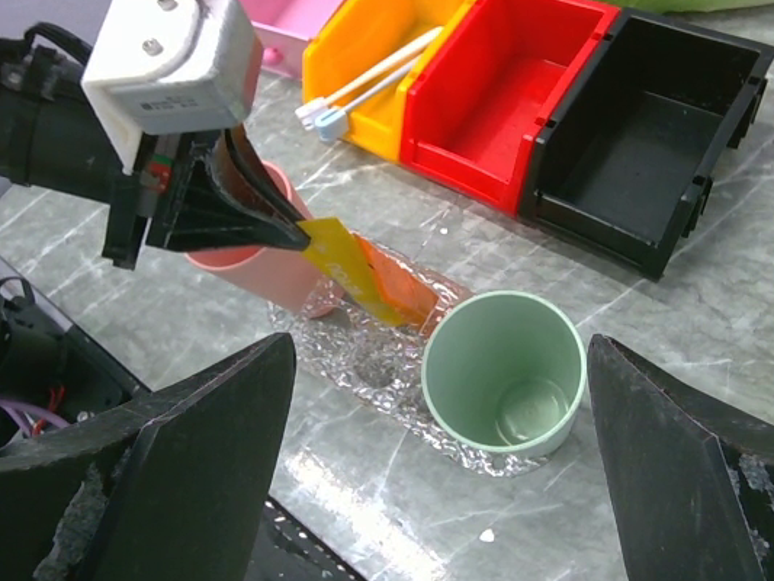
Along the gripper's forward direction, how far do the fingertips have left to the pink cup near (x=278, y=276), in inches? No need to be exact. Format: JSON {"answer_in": 7}
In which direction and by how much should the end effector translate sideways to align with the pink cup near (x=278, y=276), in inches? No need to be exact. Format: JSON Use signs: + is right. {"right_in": -5}
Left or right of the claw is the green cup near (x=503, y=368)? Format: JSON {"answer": "right"}
